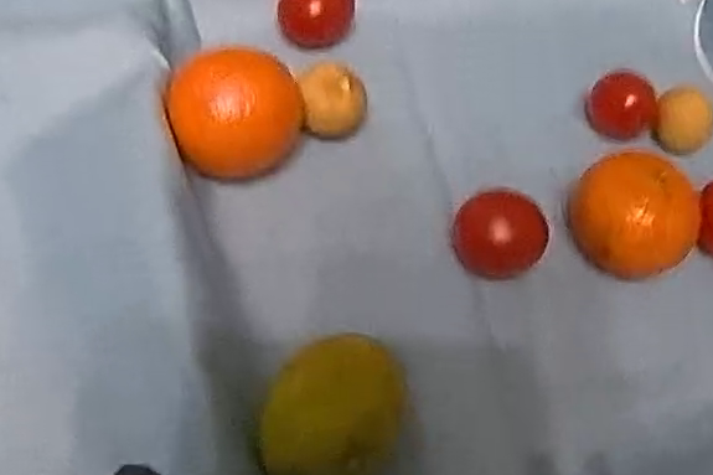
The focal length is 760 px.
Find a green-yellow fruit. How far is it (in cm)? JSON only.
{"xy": [329, 424], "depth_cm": 16.8}
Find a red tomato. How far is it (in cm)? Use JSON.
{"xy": [501, 235], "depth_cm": 22.7}
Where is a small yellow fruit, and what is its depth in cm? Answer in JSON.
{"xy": [335, 99], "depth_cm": 25.3}
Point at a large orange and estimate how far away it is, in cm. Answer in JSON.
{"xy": [631, 212], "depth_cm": 22.9}
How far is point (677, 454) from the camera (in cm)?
20.9
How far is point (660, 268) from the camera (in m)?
0.238
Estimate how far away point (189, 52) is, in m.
0.277
